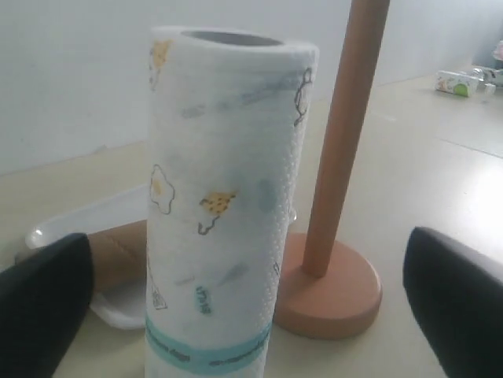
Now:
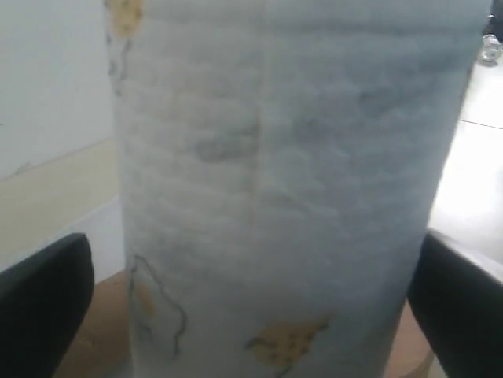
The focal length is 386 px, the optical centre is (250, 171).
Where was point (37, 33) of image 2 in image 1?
[127, 52]
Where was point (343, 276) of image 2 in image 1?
[229, 172]
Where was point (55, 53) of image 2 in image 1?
[138, 68]
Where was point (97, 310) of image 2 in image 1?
[139, 237]
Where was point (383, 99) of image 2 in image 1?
[239, 99]
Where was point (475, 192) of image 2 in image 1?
[471, 215]
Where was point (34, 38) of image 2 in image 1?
[125, 56]
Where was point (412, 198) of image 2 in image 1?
[262, 144]
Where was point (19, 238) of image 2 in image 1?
[95, 198]
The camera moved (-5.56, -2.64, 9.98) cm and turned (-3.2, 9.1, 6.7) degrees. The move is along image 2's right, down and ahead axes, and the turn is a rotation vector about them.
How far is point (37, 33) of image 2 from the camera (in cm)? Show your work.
Match in image 1: (127, 52)
Lens distortion: small
With the camera's turn undone = (127, 52) rotated by (3.2, -9.1, -6.7) degrees = (36, 39)
Parallax in y = 39 - 33 = 6 px, too small to triangulate
Depth by eye ≈ 45.2 cm
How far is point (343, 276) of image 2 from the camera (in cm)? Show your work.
Match in image 1: (229, 172)
Lens distortion: small
With the camera's turn undone = (229, 172) rotated by (3.2, -9.1, -6.7) degrees = (165, 156)
Parallax in x = 165 - 343 = -178 px
Pixels from centre = 165 - 250 = -85 px
Depth = (focal length × move right - pixels from centre × move ahead) / parallax = (386 × (-5.56) - (-85) × 9.98) / (-178) = (-2146.16 - (-848.3)) / (-178) = -1297.86 / (-178) = 7.3 cm
